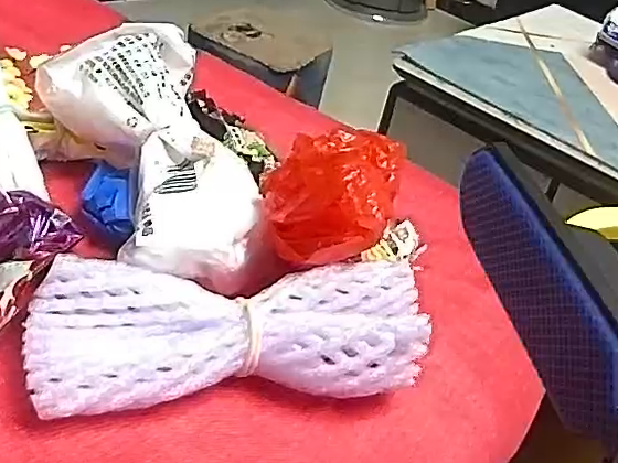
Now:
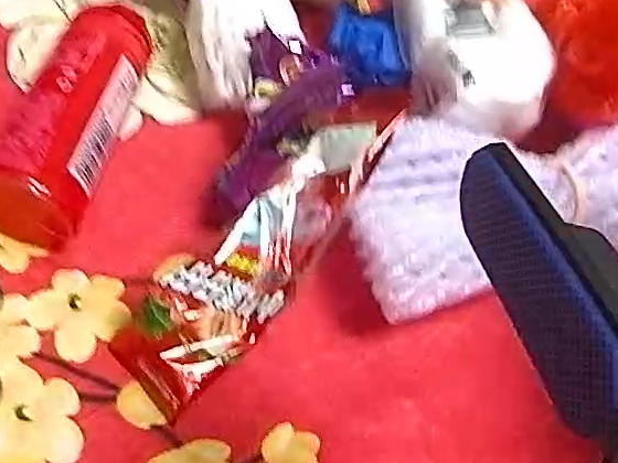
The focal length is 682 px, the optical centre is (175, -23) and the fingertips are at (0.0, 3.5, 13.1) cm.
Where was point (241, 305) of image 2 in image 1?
out of view
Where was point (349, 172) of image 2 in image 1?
[1, 296]
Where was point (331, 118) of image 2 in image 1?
[17, 255]
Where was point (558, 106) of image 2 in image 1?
[274, 251]
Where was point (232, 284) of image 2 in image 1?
out of view
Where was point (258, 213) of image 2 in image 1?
out of view
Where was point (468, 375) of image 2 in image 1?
out of view
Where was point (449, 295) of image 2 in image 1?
[90, 404]
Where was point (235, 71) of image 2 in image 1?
out of view
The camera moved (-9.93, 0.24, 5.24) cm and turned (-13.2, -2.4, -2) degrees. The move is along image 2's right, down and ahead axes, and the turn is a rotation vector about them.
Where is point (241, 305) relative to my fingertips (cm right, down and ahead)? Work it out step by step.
Match in image 1: out of view, so can't triangulate
Depth ≈ 15.6 cm
Right of the camera ≈ 1.7 cm
Down from the camera ≈ 8.2 cm
Offset = (right, down, depth) − fingertips = (1.7, 8.2, 15.6) − (0.0, 3.5, 13.1) = (1.7, 4.7, 2.5) cm
If I closed now, would that point be between the fingertips? no
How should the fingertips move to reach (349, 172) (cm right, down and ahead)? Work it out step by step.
Match in image 1: (1, 296)
Lens distortion: too large to triangulate
Depth ≈ 17.4 cm
Right of the camera ≈ 4.7 cm
Down from the camera ≈ 5.3 cm
Offset = (right, down, depth) − fingertips = (4.7, 5.3, 17.4) − (0.0, 3.5, 13.1) = (4.7, 1.8, 4.3) cm
If I closed now, would that point be between the fingertips? no
